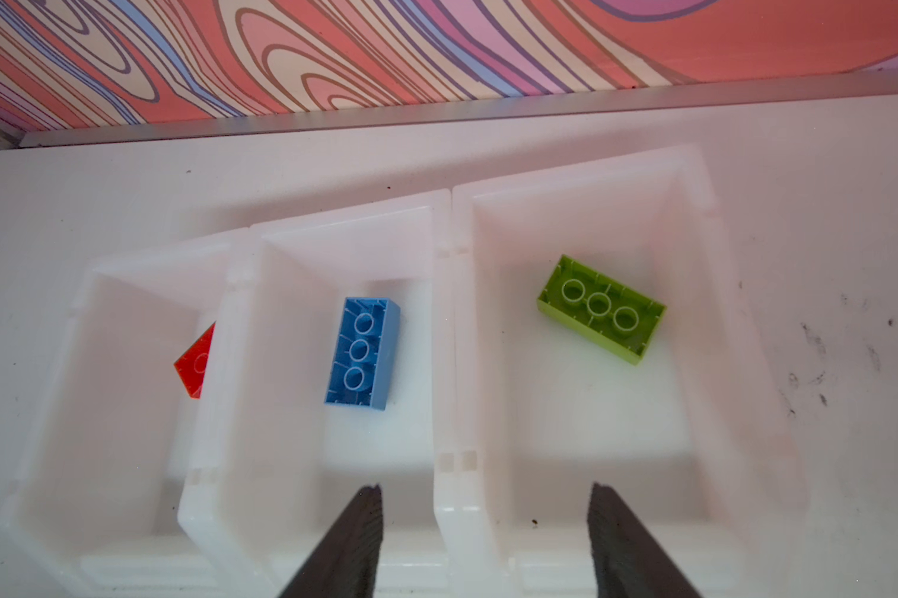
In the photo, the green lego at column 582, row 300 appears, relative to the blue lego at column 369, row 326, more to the right.
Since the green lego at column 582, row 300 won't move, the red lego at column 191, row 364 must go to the right in the image to meet it.
